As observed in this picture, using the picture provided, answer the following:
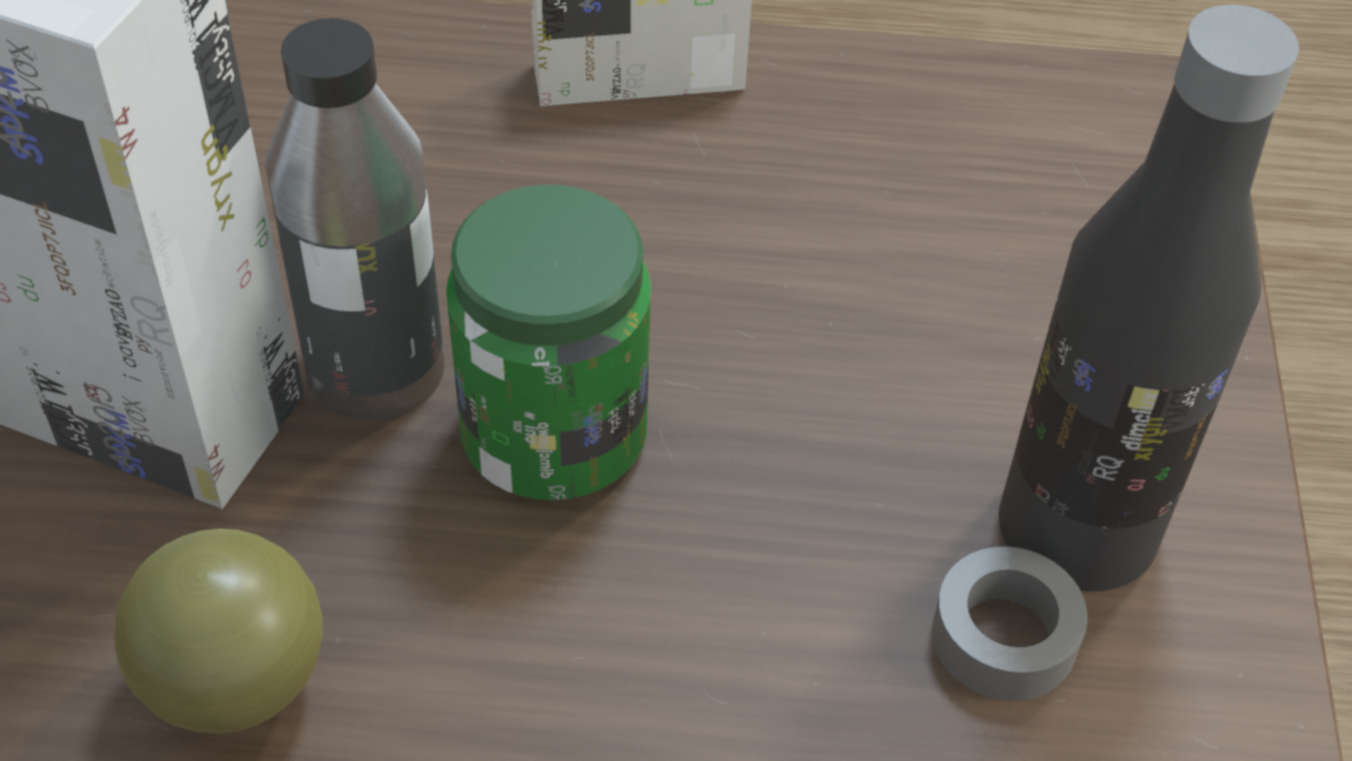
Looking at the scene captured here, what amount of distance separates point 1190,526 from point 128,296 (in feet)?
1.275

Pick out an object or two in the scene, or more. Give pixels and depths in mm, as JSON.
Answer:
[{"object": "ball", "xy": [218, 631], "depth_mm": 573}, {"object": "bottle", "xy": [1150, 316], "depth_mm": 556}]

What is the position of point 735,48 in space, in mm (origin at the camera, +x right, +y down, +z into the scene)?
(26, -147, 813)

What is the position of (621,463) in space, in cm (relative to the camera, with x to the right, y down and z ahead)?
(-2.0, 3.1, 67.9)

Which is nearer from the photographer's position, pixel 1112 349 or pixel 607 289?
pixel 1112 349

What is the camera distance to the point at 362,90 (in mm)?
600

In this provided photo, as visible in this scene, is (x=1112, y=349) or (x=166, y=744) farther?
(x=166, y=744)

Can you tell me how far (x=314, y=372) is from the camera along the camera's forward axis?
2.284 feet

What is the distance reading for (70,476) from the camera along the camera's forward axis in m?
0.685

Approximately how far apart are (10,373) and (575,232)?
0.215 meters

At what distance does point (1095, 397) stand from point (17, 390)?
38.6 centimetres

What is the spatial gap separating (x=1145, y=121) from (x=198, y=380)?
0.441m

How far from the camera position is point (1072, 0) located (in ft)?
7.177

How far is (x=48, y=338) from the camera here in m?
0.636

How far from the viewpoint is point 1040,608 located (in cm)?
65.3

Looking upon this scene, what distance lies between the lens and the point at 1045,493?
637 mm

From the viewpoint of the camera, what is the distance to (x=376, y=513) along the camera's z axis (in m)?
0.678
